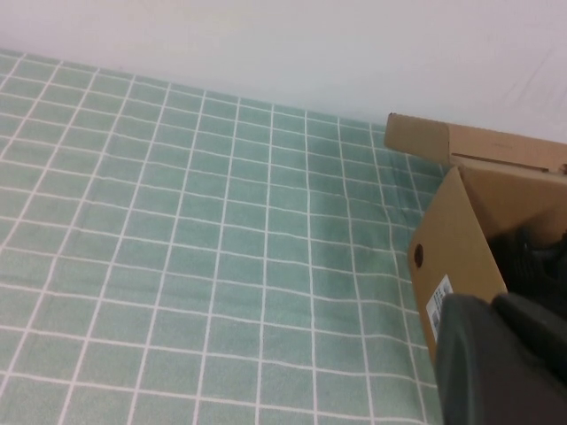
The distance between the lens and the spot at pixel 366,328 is 0.49 m.
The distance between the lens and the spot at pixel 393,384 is 0.45 m.
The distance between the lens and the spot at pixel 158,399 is 0.40 m.
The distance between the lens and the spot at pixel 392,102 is 0.73 m.
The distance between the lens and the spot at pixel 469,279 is 0.42 m.
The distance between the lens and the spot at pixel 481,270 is 0.40 m.
